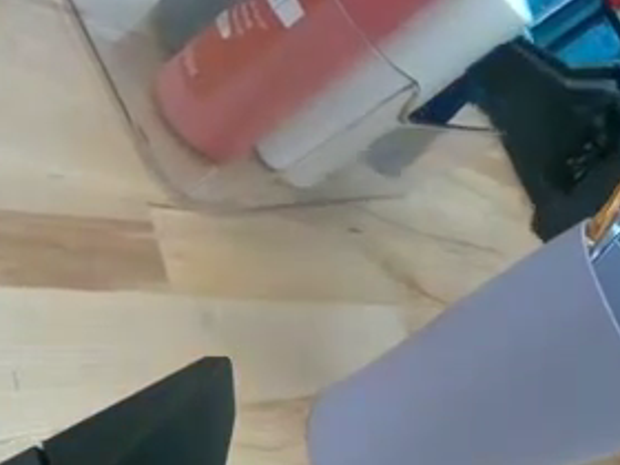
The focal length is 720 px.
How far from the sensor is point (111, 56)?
313mm

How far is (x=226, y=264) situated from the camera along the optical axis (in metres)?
0.299

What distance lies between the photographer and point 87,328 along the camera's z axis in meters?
0.235

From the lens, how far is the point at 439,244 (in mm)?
466

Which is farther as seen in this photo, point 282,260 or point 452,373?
point 282,260

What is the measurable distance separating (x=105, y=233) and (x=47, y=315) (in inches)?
1.69

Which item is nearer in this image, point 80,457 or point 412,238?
point 80,457

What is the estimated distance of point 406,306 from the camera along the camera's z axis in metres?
0.391

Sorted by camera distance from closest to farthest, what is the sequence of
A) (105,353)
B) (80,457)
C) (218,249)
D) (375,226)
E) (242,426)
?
(80,457) < (105,353) < (242,426) < (218,249) < (375,226)

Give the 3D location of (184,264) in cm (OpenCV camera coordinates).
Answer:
(-4.6, 1.2, 28.2)

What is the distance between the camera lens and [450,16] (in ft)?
0.898

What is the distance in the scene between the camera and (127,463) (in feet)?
0.241

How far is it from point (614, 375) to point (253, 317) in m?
0.144

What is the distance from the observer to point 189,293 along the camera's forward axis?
276mm

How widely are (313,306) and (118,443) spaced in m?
0.253

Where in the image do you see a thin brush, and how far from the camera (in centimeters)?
(618, 200), 23.2 centimeters

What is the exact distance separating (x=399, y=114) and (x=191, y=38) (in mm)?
93

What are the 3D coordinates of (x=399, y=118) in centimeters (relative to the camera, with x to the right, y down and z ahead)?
(4.0, -5.0, 31.3)
